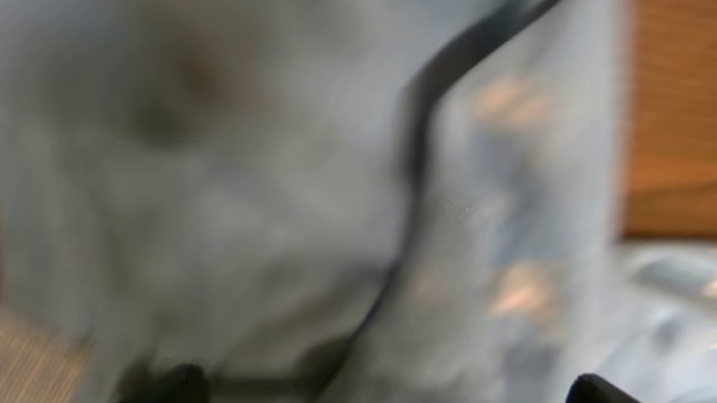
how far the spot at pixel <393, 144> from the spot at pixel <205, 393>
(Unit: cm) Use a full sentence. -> The direct distance between the spot at pixel <393, 144> and the spot at pixel <205, 393> works out to 8.7 centimeters.
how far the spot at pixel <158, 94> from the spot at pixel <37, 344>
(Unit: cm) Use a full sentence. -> The direct distance between the spot at pixel <158, 94> and the spot at pixel <37, 344> works out to 8.8 centimeters.
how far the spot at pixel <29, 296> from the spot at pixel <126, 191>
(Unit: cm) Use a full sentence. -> The direct distance between the spot at pixel <29, 296> and the spot at pixel <126, 191> works out to 4.5 centimeters.
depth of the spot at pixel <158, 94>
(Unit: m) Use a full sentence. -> From where the picture was taken, the spot at pixel <158, 94> is about 0.142 meters away.
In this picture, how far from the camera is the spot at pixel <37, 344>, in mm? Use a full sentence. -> The spot at pixel <37, 344> sits 158 millimeters from the camera.
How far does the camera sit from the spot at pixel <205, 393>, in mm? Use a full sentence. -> The spot at pixel <205, 393> lies at roughly 97 millimeters from the camera.
